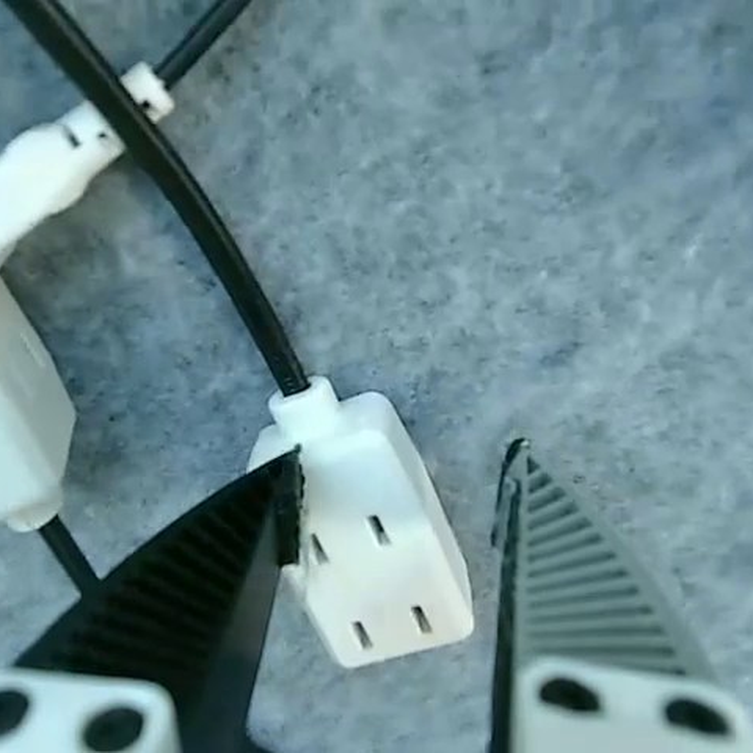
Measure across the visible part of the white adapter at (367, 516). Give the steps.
Physical span: about 2.6 cm
Opposite edges: (303, 543), (434, 489)
Span in the image = sqrt((434 - 303)^2 + (543 - 489)^2) = 142 px
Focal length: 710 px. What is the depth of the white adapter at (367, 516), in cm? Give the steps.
Distance from the camera = focal length * physical span / span in the image = 710 * 2.6 / 142 = 13.0 cm
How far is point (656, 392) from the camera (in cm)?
13.5
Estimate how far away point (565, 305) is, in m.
0.127
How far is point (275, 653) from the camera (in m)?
0.162
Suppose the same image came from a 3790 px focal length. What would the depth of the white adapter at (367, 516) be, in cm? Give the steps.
Distance from the camera = focal length * physical span / span in the image = 3790 * 2.6 / 142 = 69.4 cm
